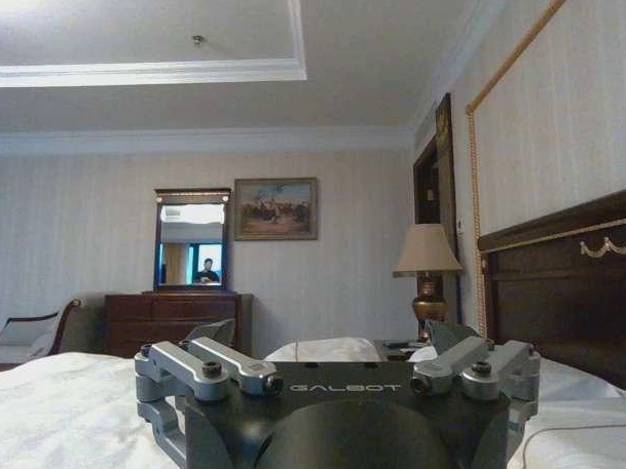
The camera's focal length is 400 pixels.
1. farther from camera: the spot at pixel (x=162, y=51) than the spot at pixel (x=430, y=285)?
yes
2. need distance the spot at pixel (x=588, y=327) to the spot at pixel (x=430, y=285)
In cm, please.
~124 cm
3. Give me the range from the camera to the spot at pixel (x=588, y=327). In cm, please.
~123 cm
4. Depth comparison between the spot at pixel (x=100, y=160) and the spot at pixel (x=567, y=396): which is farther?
the spot at pixel (x=100, y=160)
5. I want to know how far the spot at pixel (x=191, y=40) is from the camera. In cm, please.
~270 cm
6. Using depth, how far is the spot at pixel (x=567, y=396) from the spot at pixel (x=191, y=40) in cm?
~283 cm
